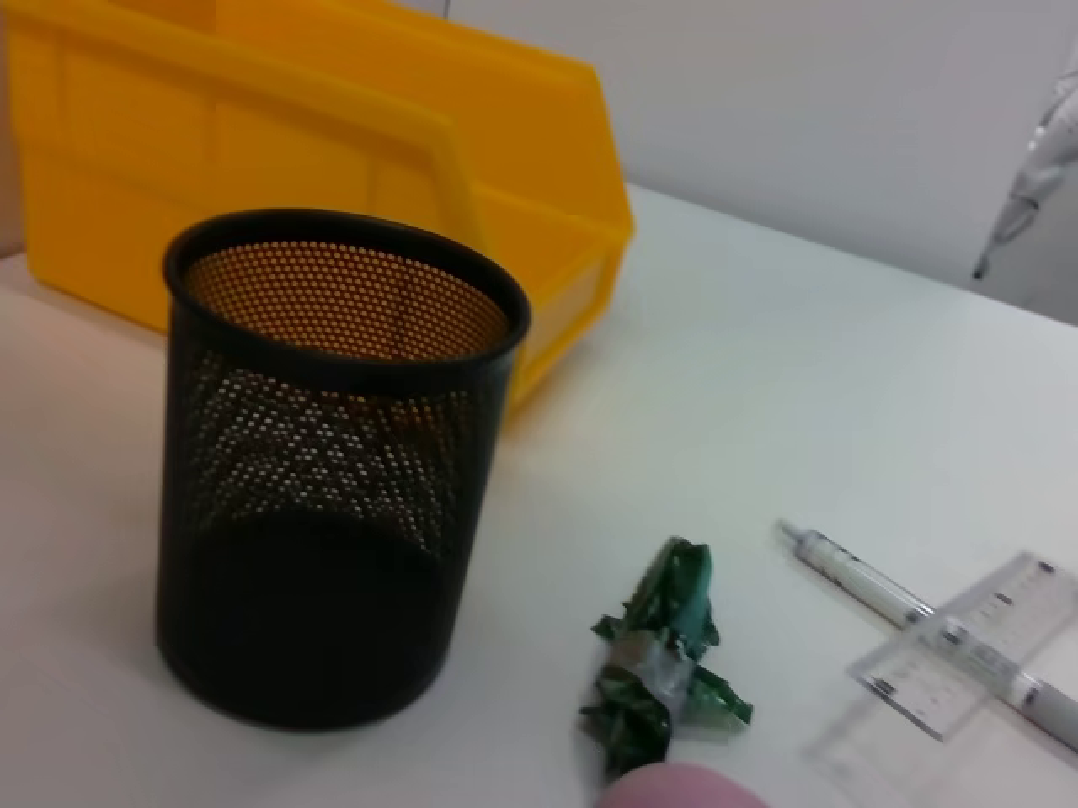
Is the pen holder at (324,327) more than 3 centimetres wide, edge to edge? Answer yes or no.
Yes.

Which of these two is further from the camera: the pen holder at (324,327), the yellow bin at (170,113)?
The yellow bin.

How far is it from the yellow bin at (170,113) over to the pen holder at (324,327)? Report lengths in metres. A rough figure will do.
Approx. 0.12 metres.

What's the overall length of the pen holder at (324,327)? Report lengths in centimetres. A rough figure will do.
Approx. 13 centimetres.

